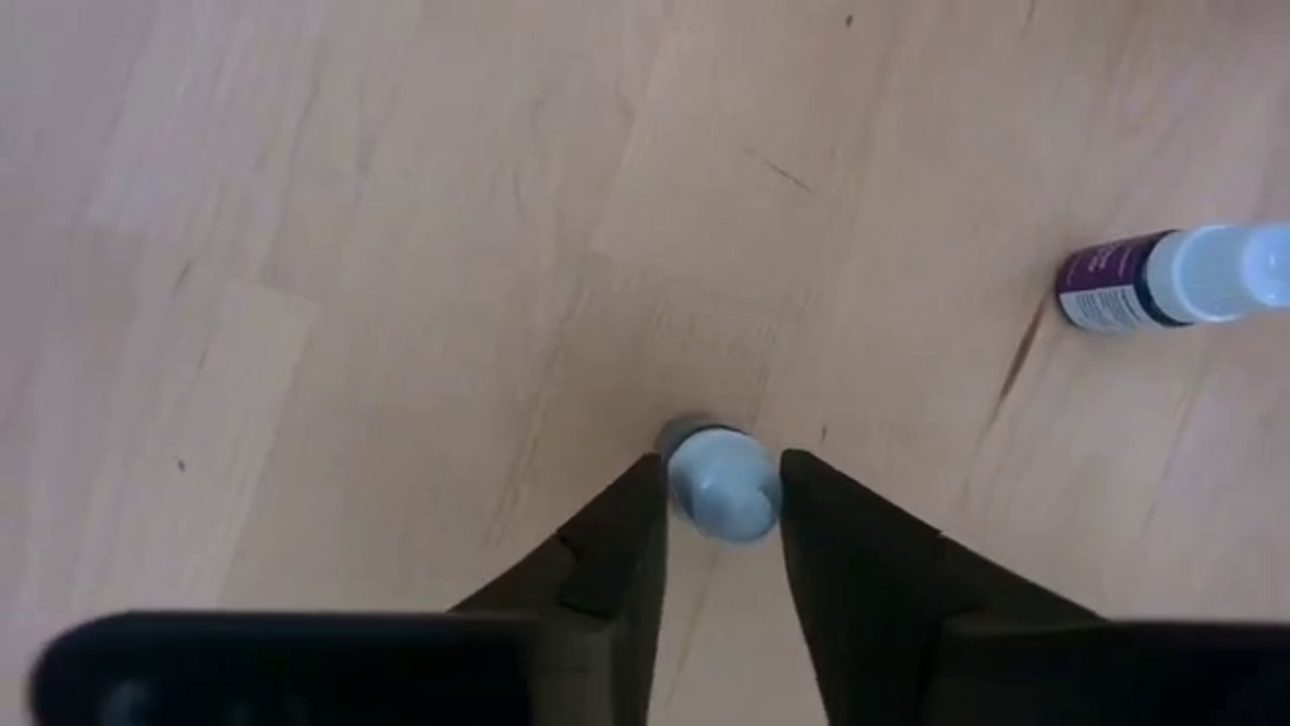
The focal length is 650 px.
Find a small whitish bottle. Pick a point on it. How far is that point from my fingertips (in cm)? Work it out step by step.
Where the fingertips would meet: pixel (711, 483), depth ≈ 11.0 cm
Small whitish bottle: pixel (1176, 279), depth ≈ 11.8 cm
Ahead = object depth - fingertip depth = 11.8 - 11.0 = 0.8 cm
Right of the fingertips ≈ 8.6 cm
Down from the fingertips ≈ -3.6 cm
Straight-line distance = √(ahead² + right² + down²) = √(0.8² + 8.6² + (-3.6)²) = 9.4 cm
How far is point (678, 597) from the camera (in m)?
0.14
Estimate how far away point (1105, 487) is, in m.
0.15
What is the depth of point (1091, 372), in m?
0.15
